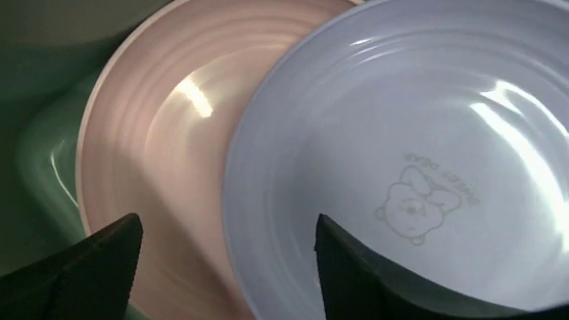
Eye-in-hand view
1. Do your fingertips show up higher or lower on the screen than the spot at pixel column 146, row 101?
lower
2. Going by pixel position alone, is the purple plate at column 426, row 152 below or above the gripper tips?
above
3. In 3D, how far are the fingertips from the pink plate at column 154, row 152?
approximately 8.0 cm
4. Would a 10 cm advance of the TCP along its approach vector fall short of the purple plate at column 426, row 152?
no
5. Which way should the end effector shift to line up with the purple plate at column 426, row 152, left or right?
right
